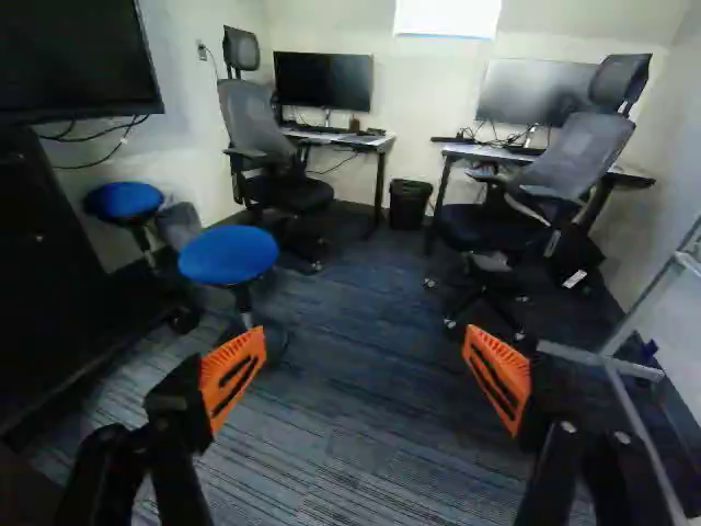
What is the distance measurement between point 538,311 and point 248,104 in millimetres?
2139

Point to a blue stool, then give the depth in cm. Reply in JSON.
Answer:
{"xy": [227, 255], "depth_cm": 89.5}

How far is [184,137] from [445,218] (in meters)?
1.79

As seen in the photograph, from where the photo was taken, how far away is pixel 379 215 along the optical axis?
255.2cm

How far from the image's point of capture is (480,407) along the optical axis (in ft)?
3.53

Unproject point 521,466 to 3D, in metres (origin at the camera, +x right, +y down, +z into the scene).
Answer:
(0.569, 0.673, 0.901)

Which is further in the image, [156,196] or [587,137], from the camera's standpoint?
[156,196]

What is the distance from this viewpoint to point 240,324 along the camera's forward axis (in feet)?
4.44

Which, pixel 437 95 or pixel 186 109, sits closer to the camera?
pixel 186 109

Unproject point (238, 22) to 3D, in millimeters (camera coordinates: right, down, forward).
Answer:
(-908, -1885, 1907)

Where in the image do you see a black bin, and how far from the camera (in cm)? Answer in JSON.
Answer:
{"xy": [410, 203], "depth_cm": 233.4}

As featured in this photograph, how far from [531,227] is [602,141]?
41.4 cm

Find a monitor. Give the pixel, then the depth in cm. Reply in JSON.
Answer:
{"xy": [323, 80], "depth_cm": 208.0}

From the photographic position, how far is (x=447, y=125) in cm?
214.8

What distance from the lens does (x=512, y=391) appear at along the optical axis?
0.12 meters

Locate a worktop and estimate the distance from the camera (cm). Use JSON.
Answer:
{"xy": [345, 139], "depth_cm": 197.9}

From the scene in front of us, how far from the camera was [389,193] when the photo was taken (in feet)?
8.63

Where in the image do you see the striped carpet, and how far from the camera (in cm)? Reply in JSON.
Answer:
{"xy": [362, 432], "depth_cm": 97.2}

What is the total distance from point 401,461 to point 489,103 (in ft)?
7.42

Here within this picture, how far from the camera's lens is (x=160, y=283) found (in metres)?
1.35

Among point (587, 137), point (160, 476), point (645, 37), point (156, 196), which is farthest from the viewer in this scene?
point (645, 37)

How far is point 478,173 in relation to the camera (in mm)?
1456
